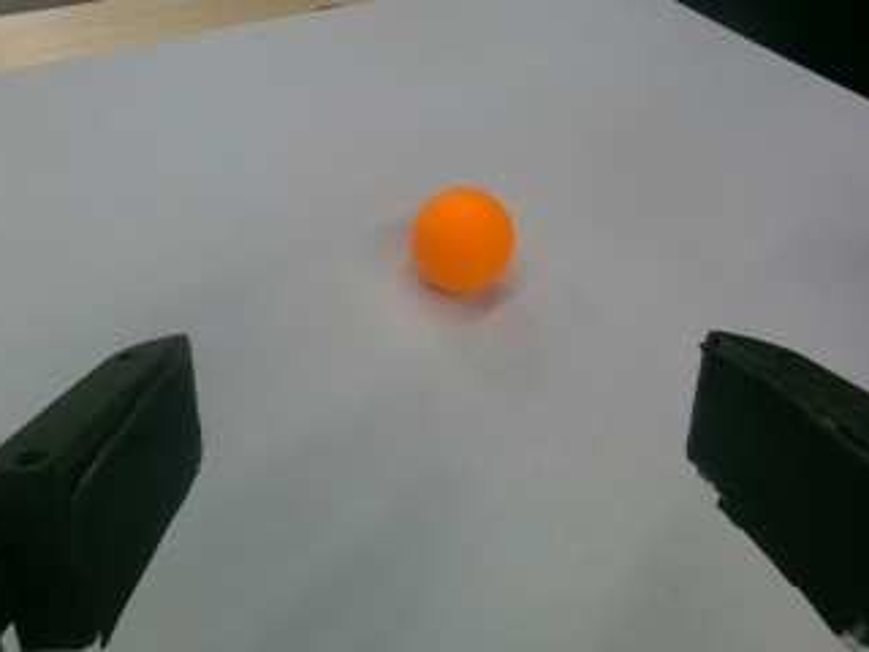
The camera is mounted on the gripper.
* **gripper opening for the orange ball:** 0.038 m
